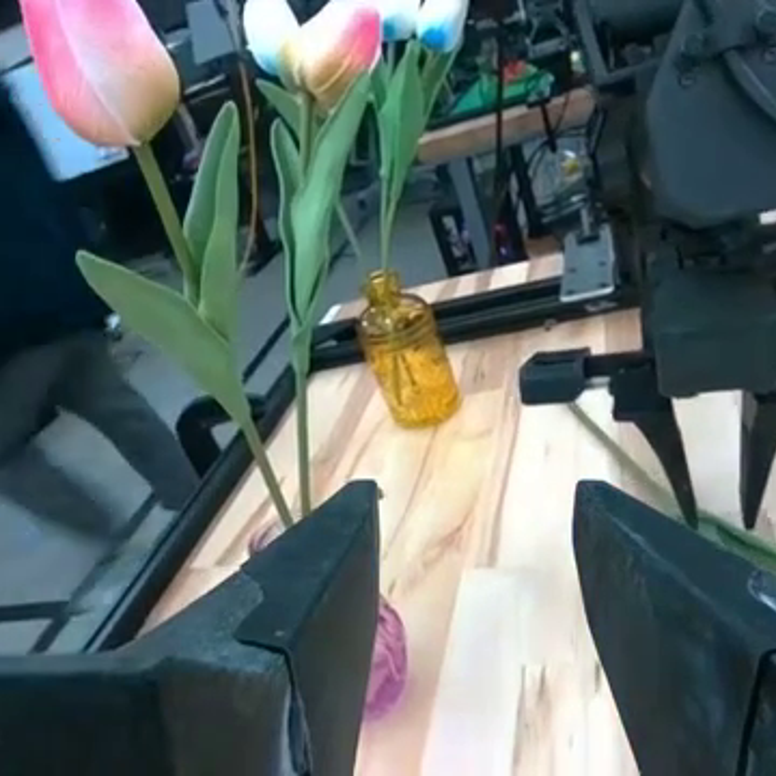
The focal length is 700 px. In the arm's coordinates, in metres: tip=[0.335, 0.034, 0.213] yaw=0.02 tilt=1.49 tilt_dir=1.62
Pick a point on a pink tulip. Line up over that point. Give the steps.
Pink tulip: pixel (111, 78)
Where the gripper would land: below the picture
Error right in the picture: about -0.065 m
Error up in the picture: about 0.103 m
Picture right, in the arm's axes = (cos(yaw), sin(yaw)) = (cos(0.02), sin(0.02)) = (1.000, 0.020)
Picture up, in the arm's axes = (-sin(yaw), cos(yaw)) = (-0.020, 1.000)
Move = error right * picture right + error up * picture up = -0.065 * (1.000, 0.020) + 0.103 * (-0.020, 1.000) = (-0.067, 0.102) m
New position = tip + move = (0.335, 0.034) + (-0.067, 0.102) = (0.268, 0.136) m
Length of the move = sqrt((-0.067)^2 + 0.102^2) = 0.122 m
Lined up before the move (within 0.02 m)? 0.122 >= 0.02, so no
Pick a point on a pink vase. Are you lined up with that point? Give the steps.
Pink vase: pixel (389, 675)
Where the gripper would land: below the picture
Error right in the picture: about -0.082 m
Error up in the picture: about 0.163 m
Picture right, in the arm's axes = (cos(yaw), sin(yaw)) = (cos(0.02), sin(0.02)) = (1.000, 0.020)
Picture up, in the arm's axes = (-sin(yaw), cos(yaw)) = (-0.020, 1.000)
Move = error right * picture right + error up * picture up = -0.082 * (1.000, 0.020) + 0.163 * (-0.020, 1.000) = (-0.085, 0.161) m
New position = tip + move = (0.335, 0.034) + (-0.085, 0.161) = (0.250, 0.195) m
Length of the move = sqrt((-0.085)^2 + 0.161^2) = 0.182 m
Lined up (within 0.02 m)? 0.182 >= 0.02, so no
